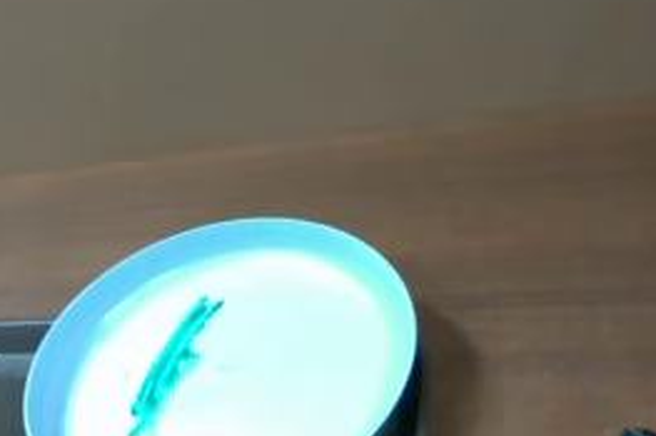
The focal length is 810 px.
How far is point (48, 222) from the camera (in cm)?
61.7
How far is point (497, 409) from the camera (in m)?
0.34
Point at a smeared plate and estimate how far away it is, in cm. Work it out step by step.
Location: (205, 407)
Edges: (25, 414), (414, 336)
Apparent size = √((414 − 25)² + (414 − 336)²) = 397 px
True size ≈ 18.0 cm
Depth = focal length × true size / apparent size = 810 × 18.0 / 397 = 36.7 cm
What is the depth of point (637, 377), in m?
0.34
